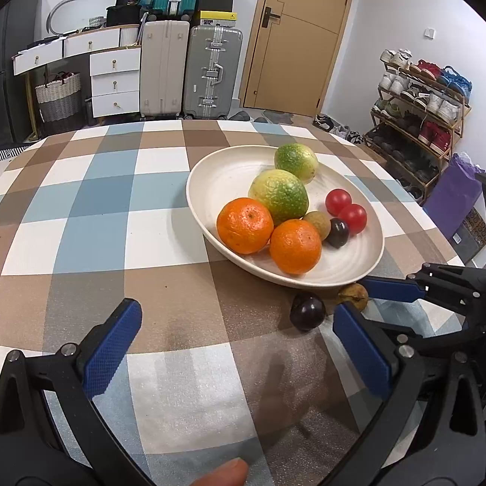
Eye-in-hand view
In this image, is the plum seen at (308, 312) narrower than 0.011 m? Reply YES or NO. NO.
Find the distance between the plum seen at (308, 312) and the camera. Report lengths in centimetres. Around 13.6 cm.
